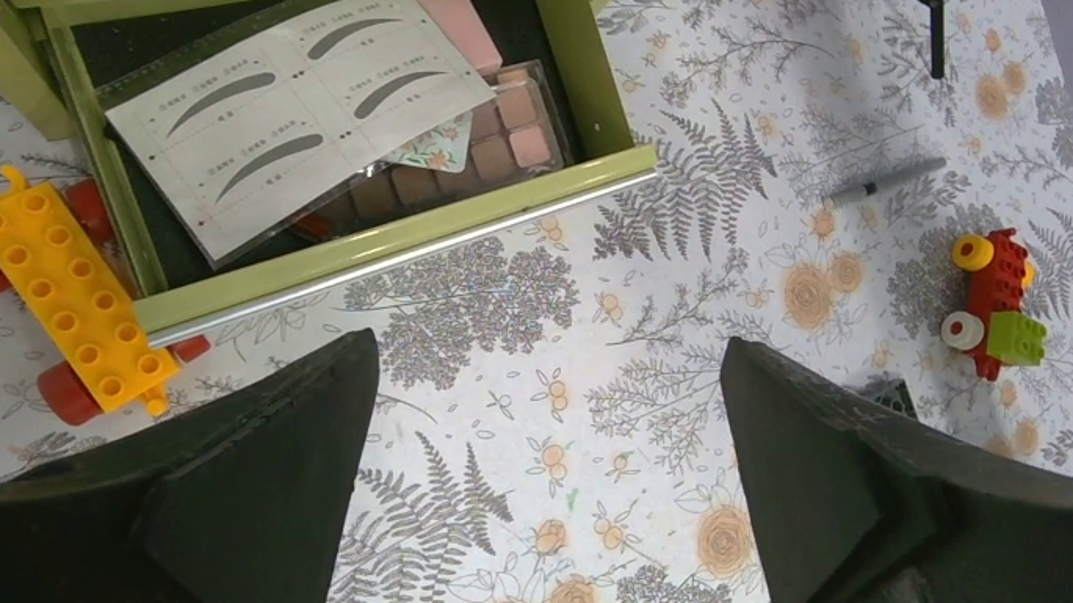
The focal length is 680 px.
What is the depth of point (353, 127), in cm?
30.2
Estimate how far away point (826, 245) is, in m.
0.476
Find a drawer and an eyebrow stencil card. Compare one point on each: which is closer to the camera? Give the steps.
Drawer: pixel (193, 299), depth ≈ 25.6 cm
Eyebrow stencil card: pixel (267, 122), depth ≈ 29.5 cm
Comparison: 25.6 < 29.5
Closer: drawer
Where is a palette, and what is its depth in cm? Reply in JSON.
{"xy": [516, 140], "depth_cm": 34.9}
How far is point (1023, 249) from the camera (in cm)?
51.3
